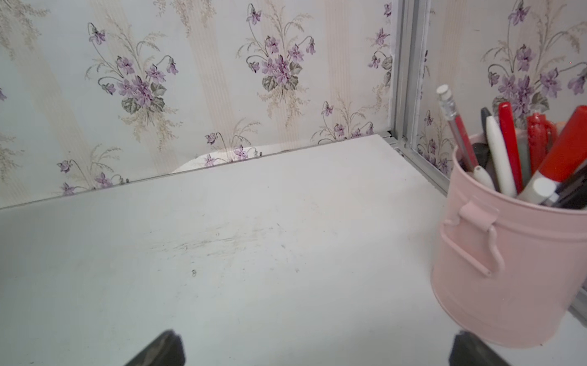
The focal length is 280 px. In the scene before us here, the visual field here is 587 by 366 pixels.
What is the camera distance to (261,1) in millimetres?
424

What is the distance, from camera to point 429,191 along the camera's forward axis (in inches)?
13.34

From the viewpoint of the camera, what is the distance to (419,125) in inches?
18.88

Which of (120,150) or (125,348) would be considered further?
(120,150)

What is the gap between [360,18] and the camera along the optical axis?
1.497 feet

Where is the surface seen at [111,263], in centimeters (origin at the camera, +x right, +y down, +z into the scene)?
(-19.8, 8.2, 31.5)

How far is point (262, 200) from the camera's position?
0.374 meters

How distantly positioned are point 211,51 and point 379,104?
1.019 feet

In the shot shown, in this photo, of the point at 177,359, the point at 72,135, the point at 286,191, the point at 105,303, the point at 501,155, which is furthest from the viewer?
the point at 72,135

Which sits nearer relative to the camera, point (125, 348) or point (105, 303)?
point (125, 348)

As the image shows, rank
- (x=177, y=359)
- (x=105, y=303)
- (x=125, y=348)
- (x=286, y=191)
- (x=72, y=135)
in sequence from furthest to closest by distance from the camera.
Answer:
(x=72, y=135)
(x=286, y=191)
(x=105, y=303)
(x=125, y=348)
(x=177, y=359)

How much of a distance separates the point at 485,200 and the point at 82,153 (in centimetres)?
56.2

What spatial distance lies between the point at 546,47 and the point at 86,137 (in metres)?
0.622

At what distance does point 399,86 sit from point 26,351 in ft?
1.877

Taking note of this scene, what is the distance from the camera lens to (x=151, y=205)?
39.8 cm

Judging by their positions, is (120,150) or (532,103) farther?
(120,150)

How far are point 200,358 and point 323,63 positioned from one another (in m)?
0.429

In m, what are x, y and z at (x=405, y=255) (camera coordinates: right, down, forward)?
(0.109, 0.066, 0.262)

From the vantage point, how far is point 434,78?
0.429 metres

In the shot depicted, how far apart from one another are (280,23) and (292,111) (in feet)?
0.431

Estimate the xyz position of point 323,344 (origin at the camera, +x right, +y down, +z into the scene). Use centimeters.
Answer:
(2.3, 11.4, 20.7)

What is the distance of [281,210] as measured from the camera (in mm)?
350

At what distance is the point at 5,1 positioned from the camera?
14.98 inches
